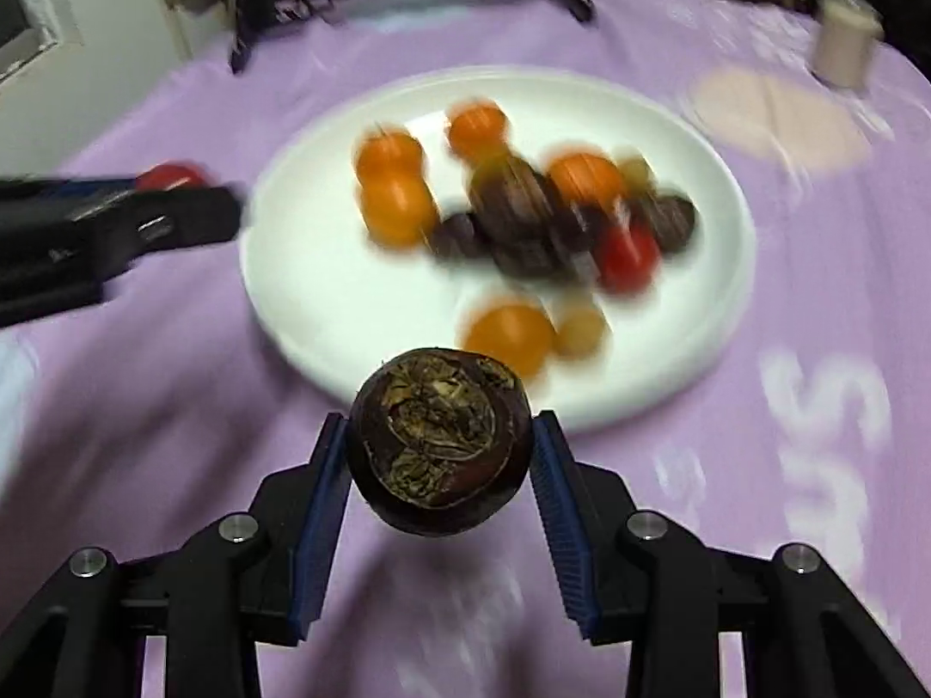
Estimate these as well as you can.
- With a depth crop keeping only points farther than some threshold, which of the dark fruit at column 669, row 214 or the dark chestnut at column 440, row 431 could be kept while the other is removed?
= the dark fruit
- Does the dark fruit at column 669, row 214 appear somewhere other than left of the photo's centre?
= yes
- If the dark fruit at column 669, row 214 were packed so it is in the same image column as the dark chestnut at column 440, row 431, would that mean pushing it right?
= no
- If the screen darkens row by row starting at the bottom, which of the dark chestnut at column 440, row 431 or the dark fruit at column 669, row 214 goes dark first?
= the dark chestnut
